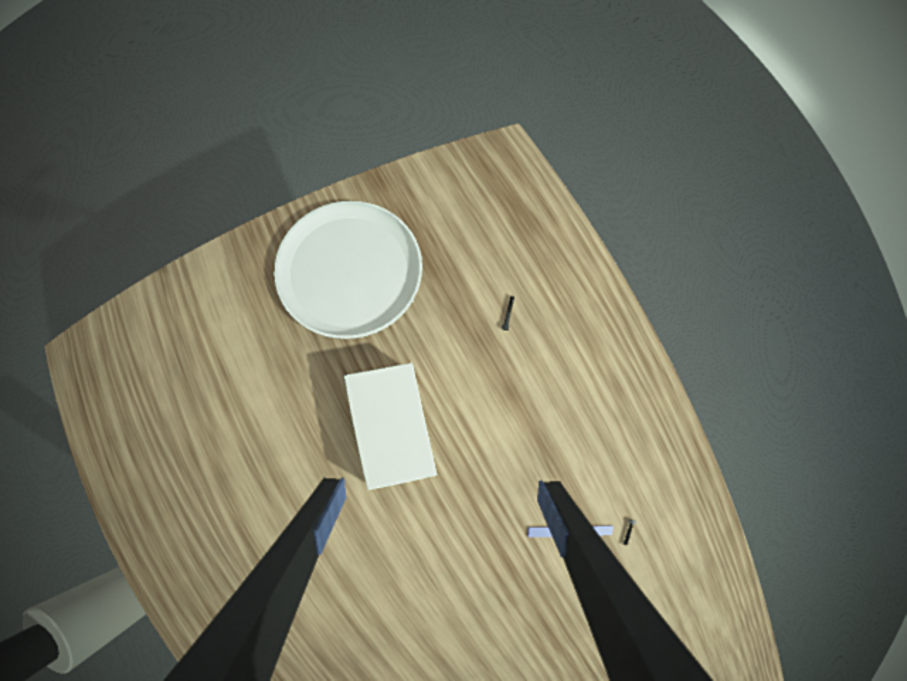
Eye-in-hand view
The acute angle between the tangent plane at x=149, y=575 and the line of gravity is 90 deg.
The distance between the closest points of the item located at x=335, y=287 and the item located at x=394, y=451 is 3.7cm.
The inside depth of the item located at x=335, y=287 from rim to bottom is 1.2cm.
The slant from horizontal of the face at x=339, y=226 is 1 deg.
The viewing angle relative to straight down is 17 deg.
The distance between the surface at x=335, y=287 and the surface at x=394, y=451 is 17.2cm.
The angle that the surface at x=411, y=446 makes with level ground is 0 deg.
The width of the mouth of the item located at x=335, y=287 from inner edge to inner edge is 14.3cm.
